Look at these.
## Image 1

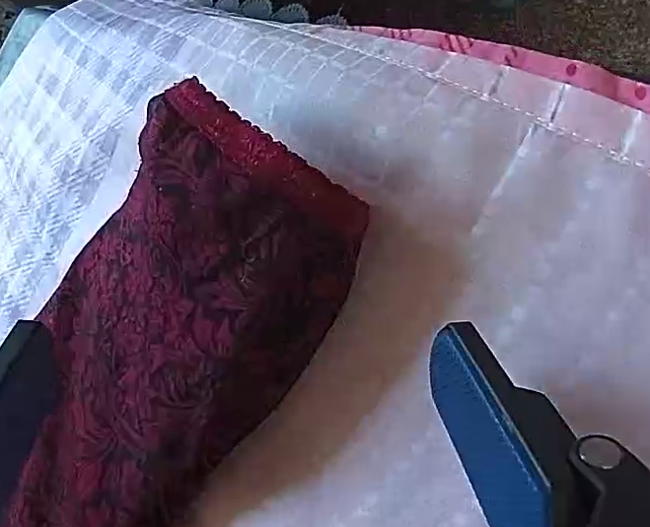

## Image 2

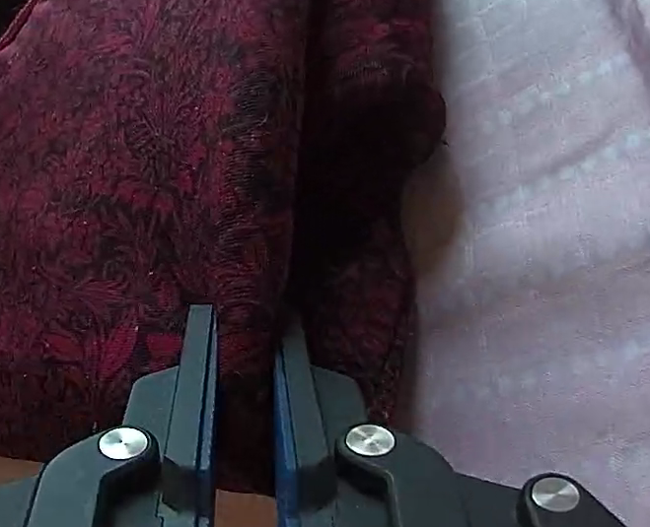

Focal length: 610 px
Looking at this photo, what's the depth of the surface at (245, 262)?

~11.8 cm

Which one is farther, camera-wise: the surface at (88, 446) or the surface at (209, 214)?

the surface at (209, 214)

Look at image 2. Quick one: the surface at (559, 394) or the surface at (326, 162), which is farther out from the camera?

the surface at (326, 162)

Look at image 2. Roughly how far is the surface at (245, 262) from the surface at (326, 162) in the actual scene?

~3.3 cm

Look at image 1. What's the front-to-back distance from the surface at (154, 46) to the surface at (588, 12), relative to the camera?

~40.8 cm

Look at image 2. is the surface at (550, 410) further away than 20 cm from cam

nope

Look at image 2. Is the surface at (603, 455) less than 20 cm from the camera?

yep

